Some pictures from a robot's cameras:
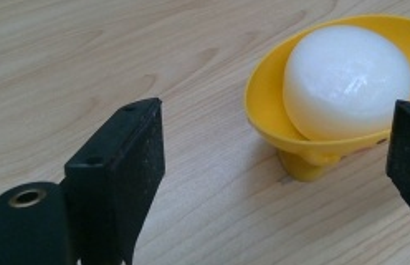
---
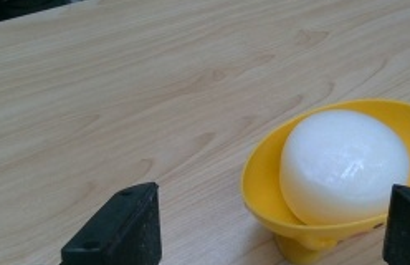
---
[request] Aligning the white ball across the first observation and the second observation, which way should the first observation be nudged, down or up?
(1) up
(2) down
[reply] 2
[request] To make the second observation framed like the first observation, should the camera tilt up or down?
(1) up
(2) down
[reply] 2
